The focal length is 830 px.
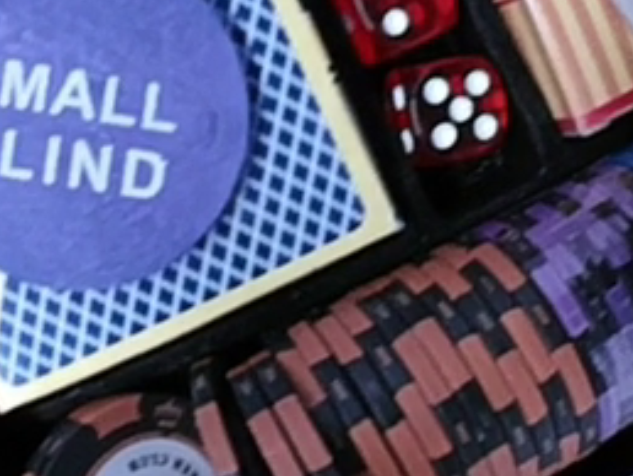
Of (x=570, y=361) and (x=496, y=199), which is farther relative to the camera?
(x=496, y=199)

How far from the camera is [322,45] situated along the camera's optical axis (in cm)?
11.5

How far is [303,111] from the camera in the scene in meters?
0.115

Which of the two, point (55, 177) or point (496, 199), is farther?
point (496, 199)

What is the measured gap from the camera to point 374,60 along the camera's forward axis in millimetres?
126

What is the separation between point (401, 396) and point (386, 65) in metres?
0.052

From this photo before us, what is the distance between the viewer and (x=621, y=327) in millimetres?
109

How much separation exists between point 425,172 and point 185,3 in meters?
0.047

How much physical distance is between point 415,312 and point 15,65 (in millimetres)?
63

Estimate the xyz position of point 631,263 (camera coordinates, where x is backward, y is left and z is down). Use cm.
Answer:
(-11.1, -4.4, 0.4)

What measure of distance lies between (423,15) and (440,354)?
0.051 m

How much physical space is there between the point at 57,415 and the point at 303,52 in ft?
0.209

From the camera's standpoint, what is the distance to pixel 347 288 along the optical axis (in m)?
0.123

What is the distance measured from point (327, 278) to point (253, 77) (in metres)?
0.031

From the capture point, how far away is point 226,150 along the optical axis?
110 mm

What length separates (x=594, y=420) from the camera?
11.1 centimetres

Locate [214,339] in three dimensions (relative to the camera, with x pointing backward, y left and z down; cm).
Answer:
(-11.8, 1.4, 1.5)

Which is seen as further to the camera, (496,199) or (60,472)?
(496,199)

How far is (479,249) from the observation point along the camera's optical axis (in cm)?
11.8

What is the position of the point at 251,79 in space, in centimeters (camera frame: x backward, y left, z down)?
(-11.3, 0.9, -2.2)

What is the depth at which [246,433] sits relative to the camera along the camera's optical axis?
10.8cm
